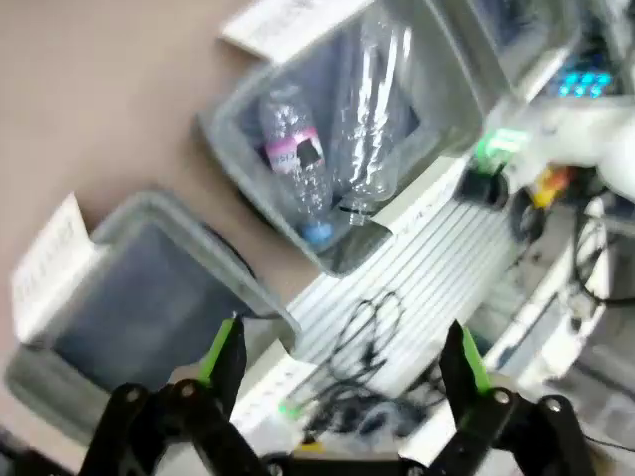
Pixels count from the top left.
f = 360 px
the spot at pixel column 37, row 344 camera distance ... 12.4 in
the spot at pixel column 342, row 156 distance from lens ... 16.7 in
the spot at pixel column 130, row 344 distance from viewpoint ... 14.8 in
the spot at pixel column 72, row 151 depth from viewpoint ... 12.5 in
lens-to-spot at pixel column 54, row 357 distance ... 12.8 in
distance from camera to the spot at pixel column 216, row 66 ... 14.9 in
